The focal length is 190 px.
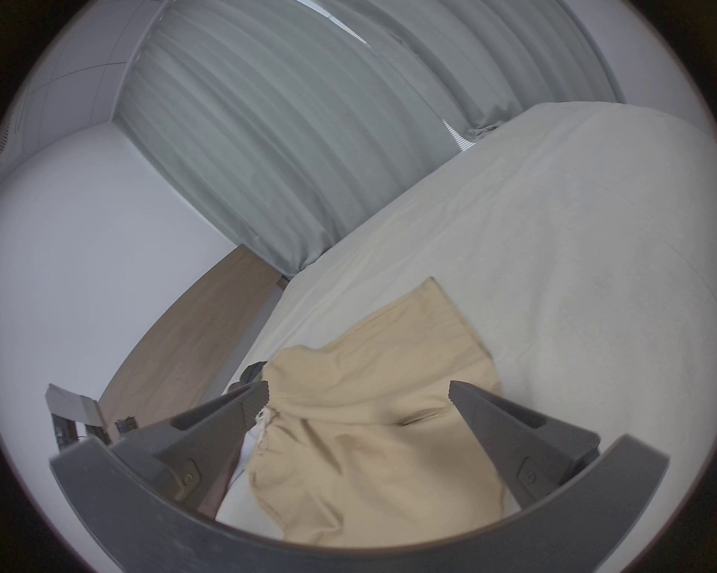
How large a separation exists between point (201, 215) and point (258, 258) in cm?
58.7

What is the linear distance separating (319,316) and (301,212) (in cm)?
80.4

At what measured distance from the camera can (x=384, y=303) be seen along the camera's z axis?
38.1cm

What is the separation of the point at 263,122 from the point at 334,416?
1.312 metres

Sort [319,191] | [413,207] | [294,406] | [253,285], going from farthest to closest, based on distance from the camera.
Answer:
[253,285] → [319,191] → [413,207] → [294,406]

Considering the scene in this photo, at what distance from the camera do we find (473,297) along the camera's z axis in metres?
0.236

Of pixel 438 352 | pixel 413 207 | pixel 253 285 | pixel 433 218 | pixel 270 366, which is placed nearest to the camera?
pixel 438 352

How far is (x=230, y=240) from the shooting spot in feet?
4.226

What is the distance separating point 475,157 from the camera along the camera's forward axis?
0.581 m

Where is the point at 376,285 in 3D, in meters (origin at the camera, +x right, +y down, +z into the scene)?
(0.044, -0.005, 0.457)

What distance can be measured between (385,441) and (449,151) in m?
1.159

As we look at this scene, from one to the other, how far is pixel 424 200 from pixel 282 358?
0.671 metres

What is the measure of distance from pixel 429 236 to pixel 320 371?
1.228 feet

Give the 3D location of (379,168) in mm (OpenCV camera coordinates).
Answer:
(116, -634, 929)

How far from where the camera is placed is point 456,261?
1.008ft

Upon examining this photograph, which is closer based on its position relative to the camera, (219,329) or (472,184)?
(472,184)

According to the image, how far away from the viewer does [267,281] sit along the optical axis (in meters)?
1.310

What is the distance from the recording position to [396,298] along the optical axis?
1.191 ft

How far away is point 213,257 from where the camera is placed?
114.6 cm

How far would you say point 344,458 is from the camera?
0.606ft

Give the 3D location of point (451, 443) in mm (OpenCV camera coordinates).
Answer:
(81, 136, 130)

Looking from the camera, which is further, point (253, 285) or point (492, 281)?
point (253, 285)

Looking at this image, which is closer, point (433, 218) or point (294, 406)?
point (294, 406)
